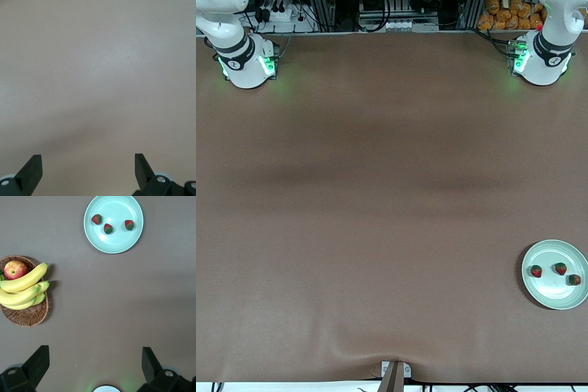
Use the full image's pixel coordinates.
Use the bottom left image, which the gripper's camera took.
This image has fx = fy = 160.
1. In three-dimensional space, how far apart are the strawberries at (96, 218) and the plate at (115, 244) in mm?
103 mm
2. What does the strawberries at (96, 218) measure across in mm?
32 mm
